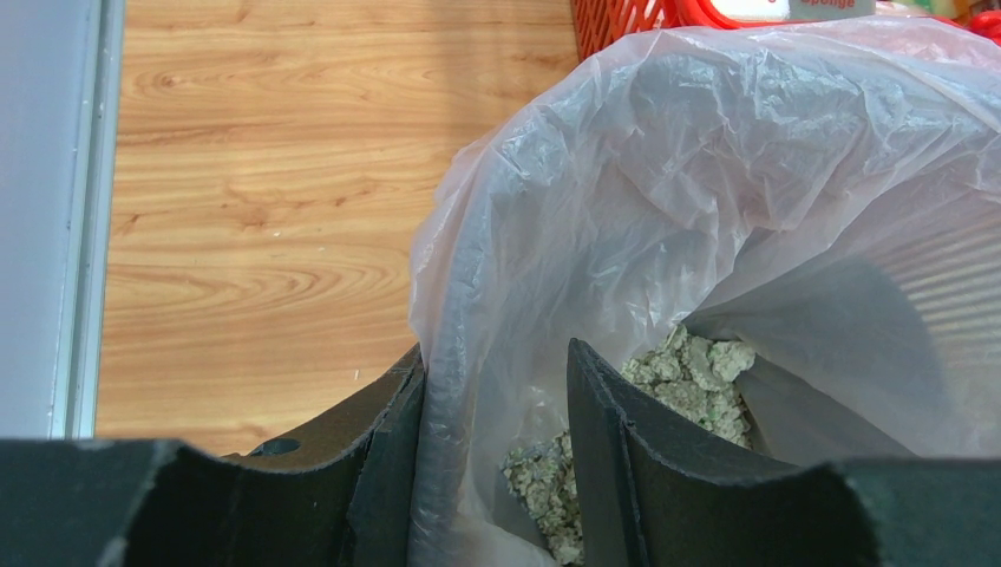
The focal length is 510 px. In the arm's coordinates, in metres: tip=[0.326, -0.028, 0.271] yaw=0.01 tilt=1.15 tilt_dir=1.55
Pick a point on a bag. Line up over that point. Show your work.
Bag: pixel (741, 186)
Spot straight below the gripper: (474, 395)
Gap right in the image ≈ 0.080 m
Gap up in the image ≈ 0.057 m
Image right, in the arm's axes = (cos(yaw), sin(yaw)) = (cos(0.01), sin(0.01)) = (1.000, 0.010)
Image up, in the arm's axes = (-sin(yaw), cos(yaw)) = (-0.010, 1.000)
Move = gap right · image right + gap up · image up = 0.080 · (1.000, 0.010) + 0.057 · (-0.010, 1.000) = (0.079, 0.058) m
Goal = tip + move = (0.326, -0.028) + (0.079, 0.058) = (0.405, 0.030) m
Distance to move = √(0.079² + 0.058²) = 0.098 m
Already lined up (within 0.02 m)? 0.098 ≥ 0.02, so no
